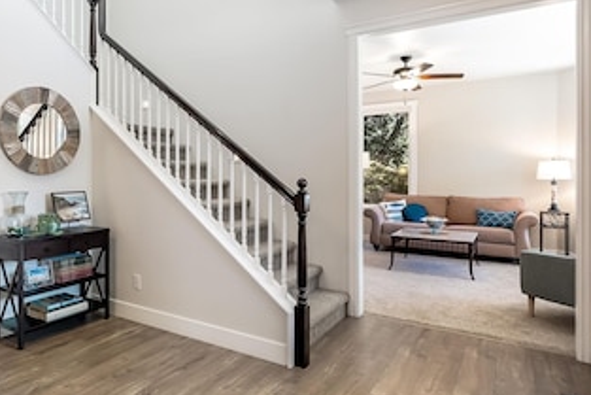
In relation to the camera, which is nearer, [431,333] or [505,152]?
[431,333]

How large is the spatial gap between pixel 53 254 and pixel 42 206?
0.54m

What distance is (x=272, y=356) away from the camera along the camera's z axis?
10.1ft

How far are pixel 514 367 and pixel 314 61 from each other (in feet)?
8.95

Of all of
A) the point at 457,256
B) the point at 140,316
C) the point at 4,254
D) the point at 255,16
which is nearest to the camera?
the point at 4,254

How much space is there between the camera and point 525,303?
4.76 meters

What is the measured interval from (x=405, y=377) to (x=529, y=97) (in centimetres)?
598

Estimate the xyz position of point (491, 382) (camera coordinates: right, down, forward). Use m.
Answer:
(1.11, 1.08, 3.02)

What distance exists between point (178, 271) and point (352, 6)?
2610mm

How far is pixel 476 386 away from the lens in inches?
116

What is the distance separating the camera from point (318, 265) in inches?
165

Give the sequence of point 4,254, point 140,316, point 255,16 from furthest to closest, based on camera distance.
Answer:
1. point 255,16
2. point 140,316
3. point 4,254

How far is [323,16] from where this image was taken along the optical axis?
13.3 ft

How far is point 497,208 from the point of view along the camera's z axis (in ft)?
24.2

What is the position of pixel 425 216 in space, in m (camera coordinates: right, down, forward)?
(1.88, 0.26, 7.53)

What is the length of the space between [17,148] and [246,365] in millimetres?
2348

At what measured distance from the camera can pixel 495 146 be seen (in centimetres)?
782

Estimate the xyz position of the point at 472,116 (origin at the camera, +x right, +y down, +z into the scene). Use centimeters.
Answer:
(272, -134, 794)

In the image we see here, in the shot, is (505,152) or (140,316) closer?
(140,316)

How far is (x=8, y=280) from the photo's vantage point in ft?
10.2

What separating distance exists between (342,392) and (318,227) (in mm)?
1649

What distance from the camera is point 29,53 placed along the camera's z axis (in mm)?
3310

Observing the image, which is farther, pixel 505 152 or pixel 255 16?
pixel 505 152
